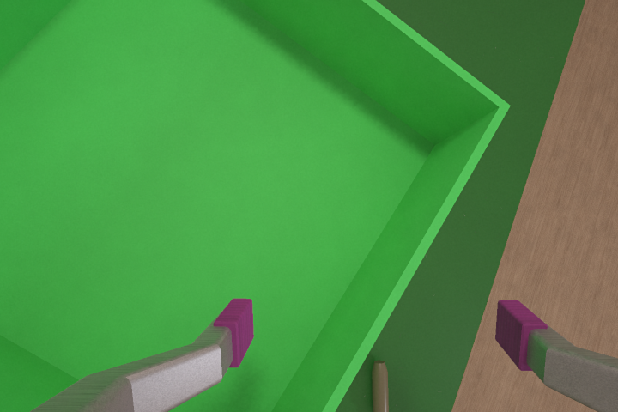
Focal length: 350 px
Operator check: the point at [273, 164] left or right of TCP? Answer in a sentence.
Compared with the jaws, the point at [273, 164] is off to the left.
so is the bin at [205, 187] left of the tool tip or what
Yes.
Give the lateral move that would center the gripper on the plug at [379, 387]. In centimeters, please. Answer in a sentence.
The TCP must translate sideways to align with the plug at [379, 387], by 1.5 centimeters to the right.
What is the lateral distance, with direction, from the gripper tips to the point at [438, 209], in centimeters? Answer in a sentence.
The TCP must translate sideways to align with the point at [438, 209], by 4.4 centimeters to the right.
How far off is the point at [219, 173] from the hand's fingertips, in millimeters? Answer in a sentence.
Measured from the fingertips, the point at [219, 173] is 180 millimeters away.
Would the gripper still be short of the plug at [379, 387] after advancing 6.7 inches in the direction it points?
No.
